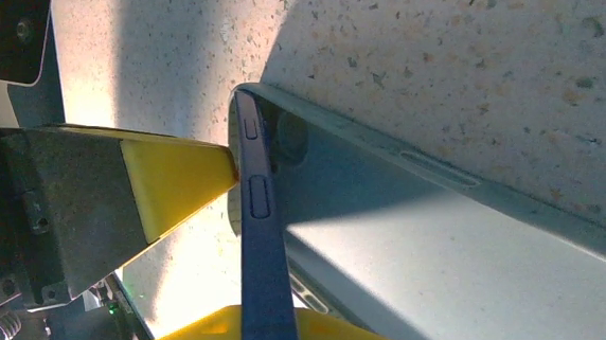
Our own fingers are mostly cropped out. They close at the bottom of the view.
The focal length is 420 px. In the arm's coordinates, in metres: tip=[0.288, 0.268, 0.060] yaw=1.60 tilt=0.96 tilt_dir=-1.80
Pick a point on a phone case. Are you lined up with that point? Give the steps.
Phone case: pixel (425, 256)
Going straight down, the gripper lands at: (409, 269)
Gap right in the image ~ 0.005 m
Gap up in the image ~ 0.006 m
Image right, in the arm's axes = (cos(yaw), sin(yaw)) = (cos(1.60), sin(1.60)) = (-0.029, 1.000)
Image up, in the arm's axes = (-sin(yaw), cos(yaw)) = (-1.000, -0.029)
Move = gap right * image right + gap up * image up = 0.005 * (-0.029, 1.000) + 0.006 * (-1.000, -0.029) = (-0.006, 0.005) m
Target = tip + move = (0.288, 0.268) + (-0.006, 0.005) = (0.282, 0.273) m
Distance to move = sqrt((-0.006)**2 + 0.005**2) = 0.008 m
Lined up (within 0.02 m)? 0.008 < 0.02, so yes
